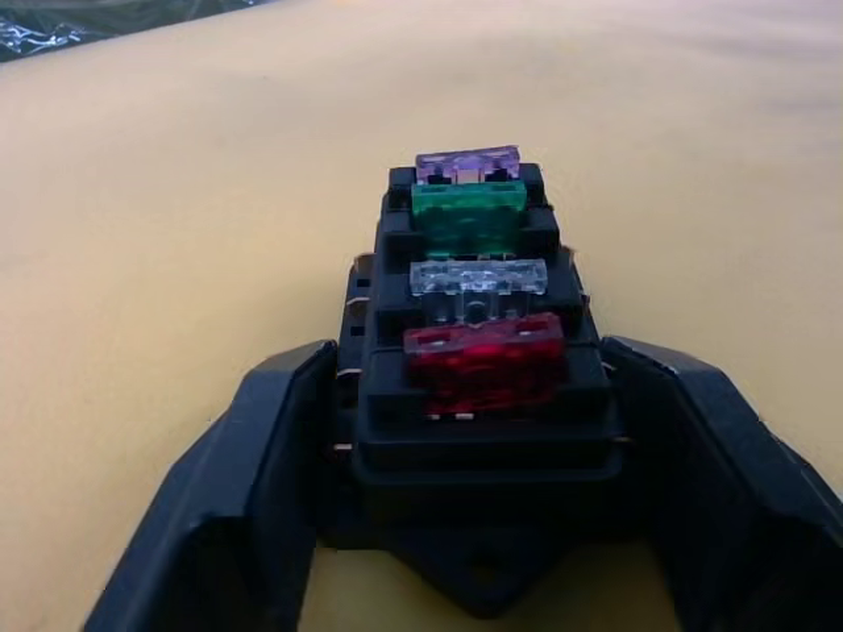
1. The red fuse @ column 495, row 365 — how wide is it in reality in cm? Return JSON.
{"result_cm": 1.2}
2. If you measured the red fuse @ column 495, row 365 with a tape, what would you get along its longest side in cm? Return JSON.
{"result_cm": 2.2}
